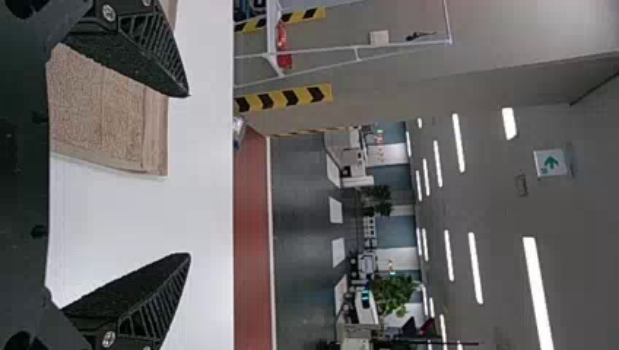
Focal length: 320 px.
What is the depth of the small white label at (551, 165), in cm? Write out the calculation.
Actual size ≈ 21.3 cm
Endpoints: (550, 151), (552, 175)
Size in the image = √((552 − 550)² + (175 − 151)²) = 24 px
Depth = focal length × actual size / size in the image = 320 × 21.3 / 24 = 284.0 cm
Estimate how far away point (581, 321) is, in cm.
273.3
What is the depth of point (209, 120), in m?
0.537
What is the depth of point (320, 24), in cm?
232.8
